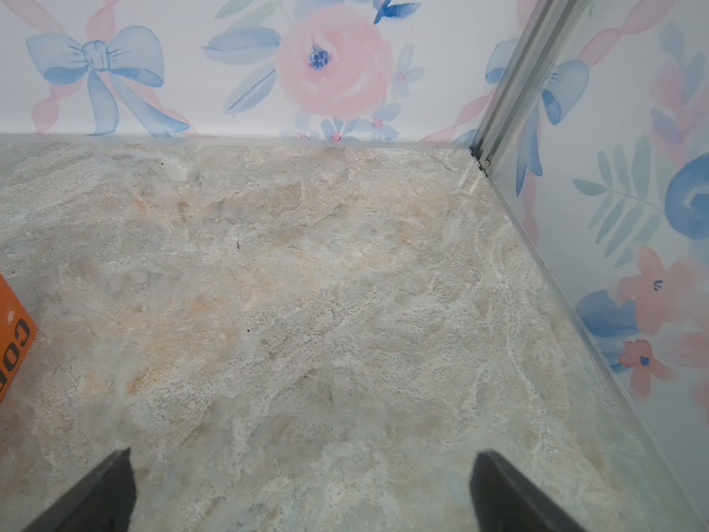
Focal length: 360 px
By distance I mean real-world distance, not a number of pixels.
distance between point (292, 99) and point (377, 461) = 40.2 cm
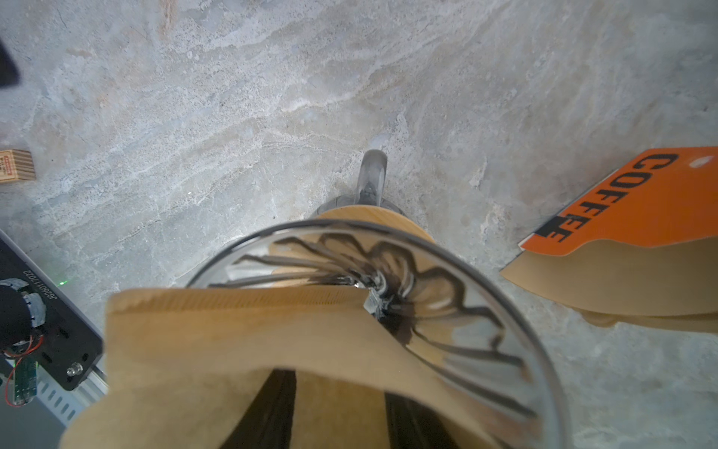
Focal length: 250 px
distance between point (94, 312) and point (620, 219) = 48.4 cm
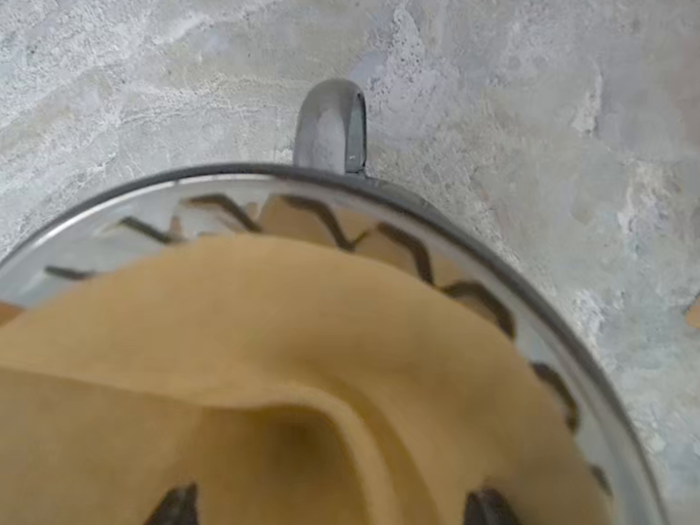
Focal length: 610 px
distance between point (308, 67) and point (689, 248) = 16.3 cm
